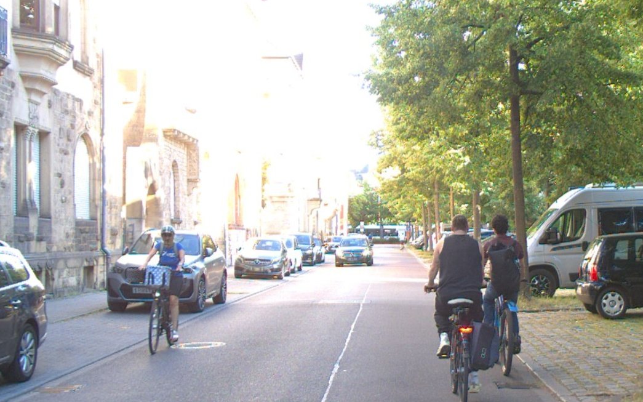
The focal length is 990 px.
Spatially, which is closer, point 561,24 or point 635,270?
point 635,270

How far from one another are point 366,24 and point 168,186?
48.8ft

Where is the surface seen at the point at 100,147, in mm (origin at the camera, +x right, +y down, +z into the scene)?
(-5855, -1351, 27493)

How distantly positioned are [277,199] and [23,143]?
179ft

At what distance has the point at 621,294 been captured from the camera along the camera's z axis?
55.5 feet

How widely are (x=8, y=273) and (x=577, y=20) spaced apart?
43.1 feet

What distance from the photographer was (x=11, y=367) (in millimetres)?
11143

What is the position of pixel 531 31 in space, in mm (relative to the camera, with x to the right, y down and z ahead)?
(4334, -3359, 20351)

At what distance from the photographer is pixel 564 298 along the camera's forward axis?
20.2 meters

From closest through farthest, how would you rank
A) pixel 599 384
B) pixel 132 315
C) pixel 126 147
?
pixel 599 384
pixel 132 315
pixel 126 147

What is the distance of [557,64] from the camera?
19.7 meters

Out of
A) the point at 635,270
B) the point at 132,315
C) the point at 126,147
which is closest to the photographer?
the point at 635,270

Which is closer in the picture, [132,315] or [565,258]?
[132,315]

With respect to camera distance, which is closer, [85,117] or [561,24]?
[561,24]

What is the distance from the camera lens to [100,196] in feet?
90.3

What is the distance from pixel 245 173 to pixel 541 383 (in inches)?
1626

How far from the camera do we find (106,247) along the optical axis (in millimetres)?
27567

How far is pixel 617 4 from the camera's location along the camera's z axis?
1655cm

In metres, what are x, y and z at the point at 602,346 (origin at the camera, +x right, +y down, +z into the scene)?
(3.75, 1.86, 12.92)

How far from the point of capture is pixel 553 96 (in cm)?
1871

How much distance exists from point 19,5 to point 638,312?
1394cm

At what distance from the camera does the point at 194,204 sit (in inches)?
1569

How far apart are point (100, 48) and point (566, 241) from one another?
44.5 feet
